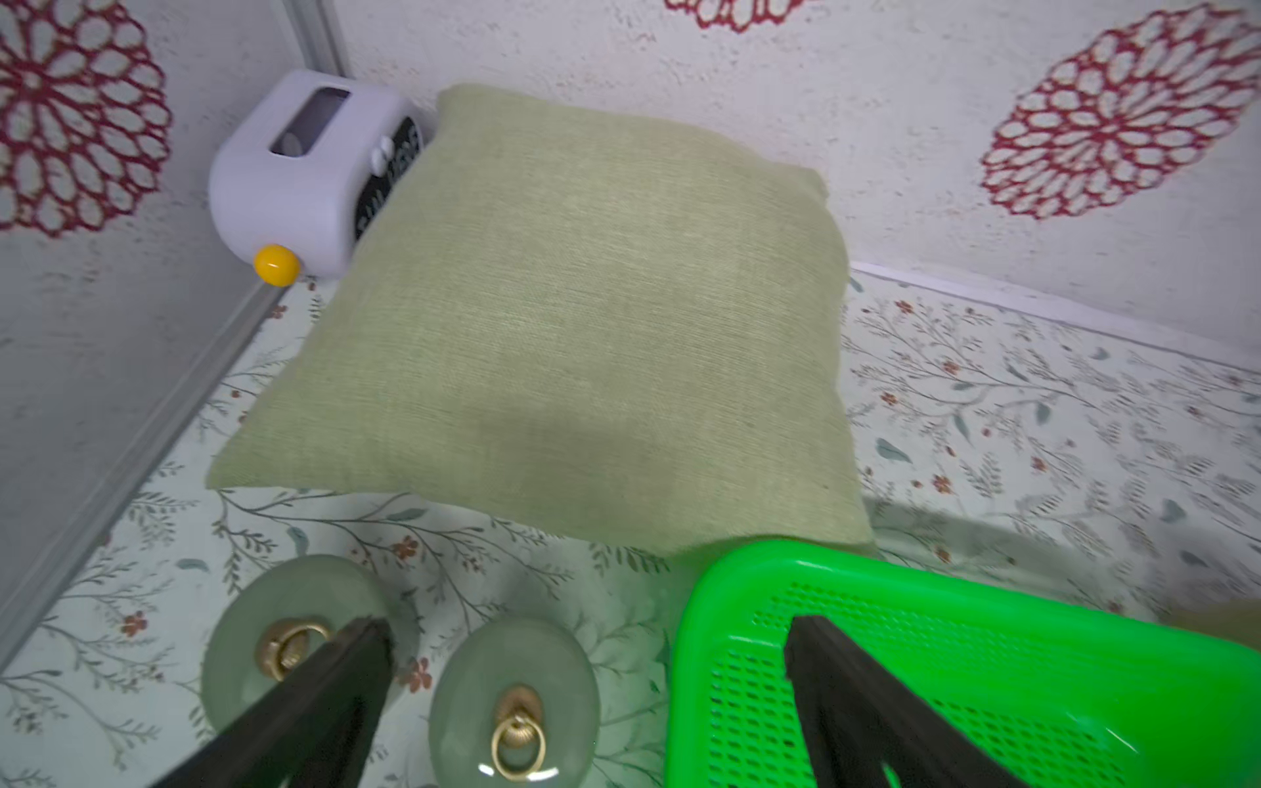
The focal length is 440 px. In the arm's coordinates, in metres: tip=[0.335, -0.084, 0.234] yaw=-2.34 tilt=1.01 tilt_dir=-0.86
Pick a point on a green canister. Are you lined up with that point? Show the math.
Green canister: at (513, 701)
Going straight down, the gripper lands at: (565, 655)
Gap right in the picture ≈ -0.023 m
Gap up in the picture ≈ -0.017 m
Picture right, in the arm's axes = (cos(yaw), sin(yaw)) = (cos(-2.34), sin(-2.34)) = (-0.696, -0.718)
Picture up, in the arm's axes = (-sin(yaw), cos(yaw)) = (0.718, -0.696)
Move = gap right × picture right + gap up × picture up = -0.023 × (-0.696, -0.718) + (-0.017) × (0.718, -0.696) = (0.004, 0.028) m
Goal = tip + move = (0.335, -0.084) + (0.004, 0.028) = (0.339, -0.056) m
Distance to move = √(0.004² + 0.028²) = 0.028 m
Lined up (within 0.02 m)? 0.028 ≥ 0.02, so no
